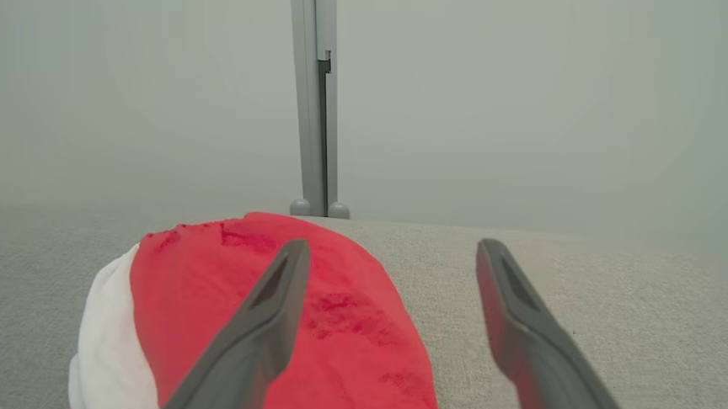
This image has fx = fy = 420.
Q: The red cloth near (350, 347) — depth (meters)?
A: 0.207 m
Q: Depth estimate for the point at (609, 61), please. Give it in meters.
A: 0.610 m
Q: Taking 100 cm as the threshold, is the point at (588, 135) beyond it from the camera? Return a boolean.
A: false
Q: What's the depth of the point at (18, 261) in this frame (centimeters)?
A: 33.4 cm
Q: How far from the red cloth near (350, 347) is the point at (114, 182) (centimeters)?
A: 75.1 cm
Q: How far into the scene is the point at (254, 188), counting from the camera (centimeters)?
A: 77.1 cm
